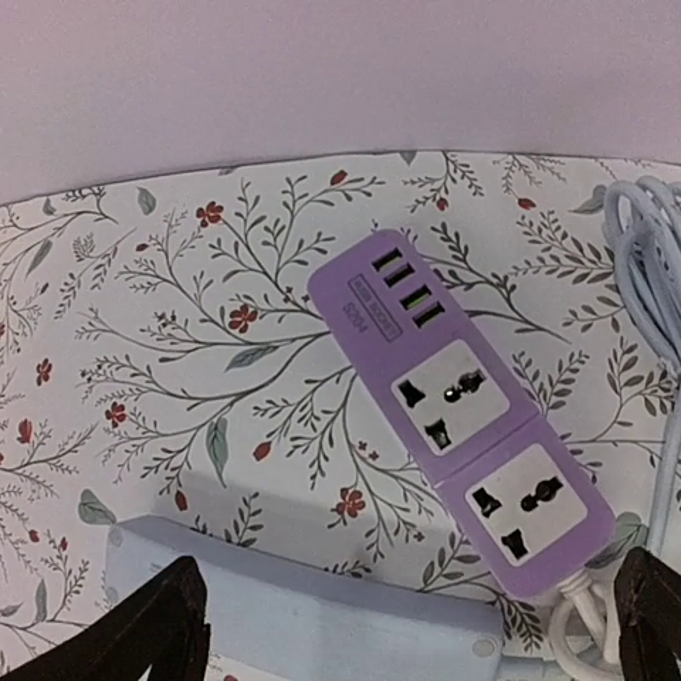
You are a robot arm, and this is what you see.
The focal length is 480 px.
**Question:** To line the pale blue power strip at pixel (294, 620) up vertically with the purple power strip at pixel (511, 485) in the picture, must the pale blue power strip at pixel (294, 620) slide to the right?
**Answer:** yes

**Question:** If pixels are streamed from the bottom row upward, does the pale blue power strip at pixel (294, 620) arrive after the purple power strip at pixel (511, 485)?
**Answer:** no

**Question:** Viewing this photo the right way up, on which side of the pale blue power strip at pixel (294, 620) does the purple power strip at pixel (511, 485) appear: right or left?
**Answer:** right

